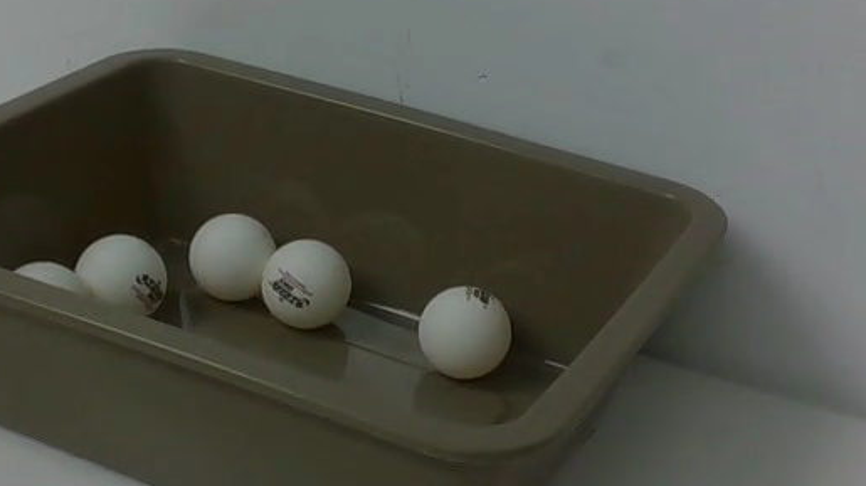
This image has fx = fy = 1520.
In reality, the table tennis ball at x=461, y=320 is 0.040 m wide.
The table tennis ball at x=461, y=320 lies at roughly 0.650 m from the camera.
